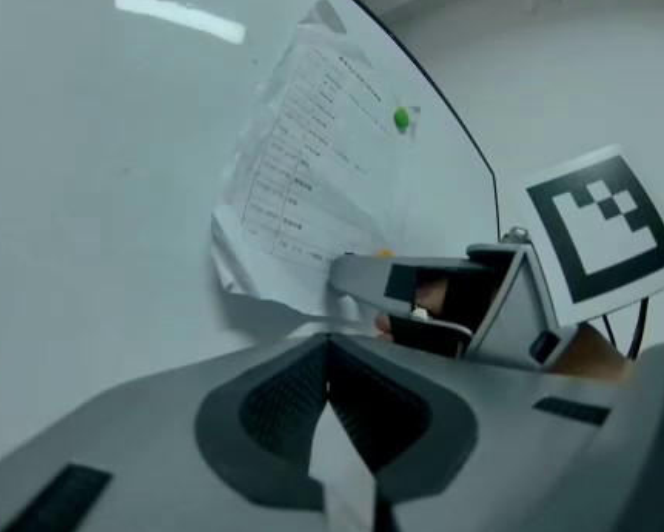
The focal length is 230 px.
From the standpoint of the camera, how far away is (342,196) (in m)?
0.20

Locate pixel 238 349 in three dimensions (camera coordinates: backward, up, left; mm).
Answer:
(-144, -55, 59)

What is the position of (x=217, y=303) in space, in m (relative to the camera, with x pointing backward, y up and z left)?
(-0.134, -0.024, 0.068)

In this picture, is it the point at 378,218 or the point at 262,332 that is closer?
the point at 262,332

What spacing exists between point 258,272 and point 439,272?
0.10 meters

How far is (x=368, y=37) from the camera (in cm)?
23.3

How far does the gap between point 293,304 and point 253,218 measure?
6.2 cm

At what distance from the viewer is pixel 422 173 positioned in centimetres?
29.9

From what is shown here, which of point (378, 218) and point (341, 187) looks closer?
point (341, 187)

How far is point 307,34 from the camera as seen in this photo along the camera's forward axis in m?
0.15

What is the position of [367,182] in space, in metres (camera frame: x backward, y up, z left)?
(-0.218, 0.082, -0.036)

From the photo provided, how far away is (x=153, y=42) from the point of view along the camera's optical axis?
0.08m

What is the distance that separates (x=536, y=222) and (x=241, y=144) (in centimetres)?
98.3

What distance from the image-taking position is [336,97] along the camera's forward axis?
18.7 cm

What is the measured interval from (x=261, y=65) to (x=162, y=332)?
202 millimetres

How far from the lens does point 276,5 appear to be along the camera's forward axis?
5.41 inches

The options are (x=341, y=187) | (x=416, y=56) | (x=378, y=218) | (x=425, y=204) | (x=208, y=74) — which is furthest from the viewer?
(x=416, y=56)

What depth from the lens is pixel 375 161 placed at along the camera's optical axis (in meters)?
0.23

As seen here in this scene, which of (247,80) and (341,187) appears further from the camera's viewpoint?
(341,187)

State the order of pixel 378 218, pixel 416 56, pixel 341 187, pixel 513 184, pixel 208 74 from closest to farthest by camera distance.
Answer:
pixel 208 74 < pixel 341 187 < pixel 378 218 < pixel 513 184 < pixel 416 56

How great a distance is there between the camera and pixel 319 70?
0.555 ft

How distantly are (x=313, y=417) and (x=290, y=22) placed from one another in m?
0.31

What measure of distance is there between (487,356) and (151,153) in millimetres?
201
